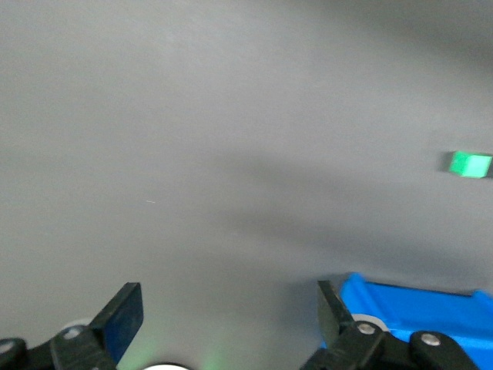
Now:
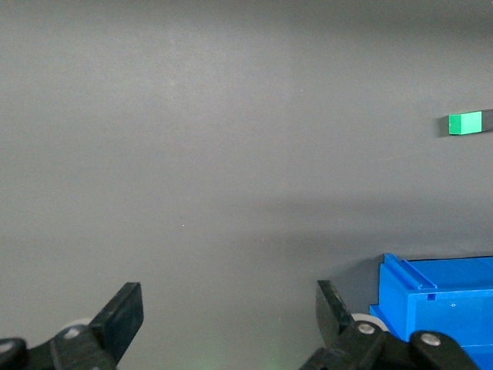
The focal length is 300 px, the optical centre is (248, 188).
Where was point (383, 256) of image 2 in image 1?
[349, 274]
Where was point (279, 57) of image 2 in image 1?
[303, 40]
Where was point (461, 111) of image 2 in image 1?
[468, 150]
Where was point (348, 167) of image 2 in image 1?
[342, 180]
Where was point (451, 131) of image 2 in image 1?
[452, 168]
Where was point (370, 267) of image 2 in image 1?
[334, 280]
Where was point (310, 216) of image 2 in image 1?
[290, 220]
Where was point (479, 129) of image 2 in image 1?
[481, 175]
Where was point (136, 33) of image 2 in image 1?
out of view
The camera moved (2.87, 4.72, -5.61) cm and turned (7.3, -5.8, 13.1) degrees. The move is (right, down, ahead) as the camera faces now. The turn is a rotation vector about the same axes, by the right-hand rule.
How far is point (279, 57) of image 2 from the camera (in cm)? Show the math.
Same point in image 1: (303, 40)
Lens distortion: small
With the camera's turn undone = (303, 40) rotated by (-7.3, 5.8, -13.1) degrees = (301, 71)
Disparity in x = 301 − 279 = 22 px
Pixels from centre = 301 − 248 = 53 px
Depth = (focal length × move right − pixels from centre × move ahead) ÷ disparity = (300 × 2.87 − 53 × (-5.61)) ÷ 22 = (861 − (-297.33)) ÷ 22 = 1158.33 ÷ 22 = 52.7 cm
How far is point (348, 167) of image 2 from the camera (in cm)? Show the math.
Same point in image 1: (342, 180)
Lens distortion: small
With the camera's turn undone = (342, 180) rotated by (-7.3, 5.8, -13.1) degrees = (376, 193)
Disparity in x = 376 − 348 = 28 px
Pixels from centre = 376 − 248 = 128 px
Depth = (focal length × move right − pixels from centre × move ahead) ÷ disparity = (300 × 2.87 − 128 × (-5.61)) ÷ 28 = (861 − (-718.08)) ÷ 28 = 1579.08 ÷ 28 = 56.4 cm
